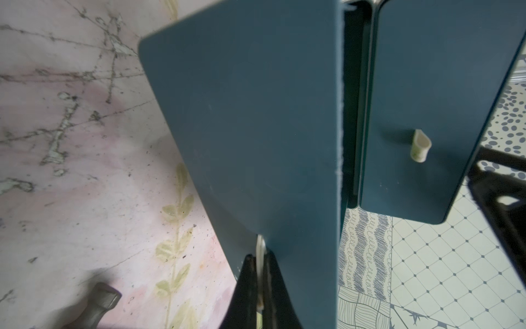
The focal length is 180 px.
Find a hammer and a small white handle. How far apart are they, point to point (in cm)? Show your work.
Hammer: pixel (105, 296), depth ≈ 11.5 cm
Small white handle: pixel (420, 146), depth ≈ 14.3 cm
Offset in the image plane ≈ 24.0 cm
Depth offset = 14.3 − 11.5 = 2.8 cm
Total distance = √(offset in the image plane² + depth offset²) = √(24.0² + 2.8²) = 24.2 cm
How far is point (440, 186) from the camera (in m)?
0.163
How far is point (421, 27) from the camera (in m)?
0.115
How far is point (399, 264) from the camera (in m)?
0.550
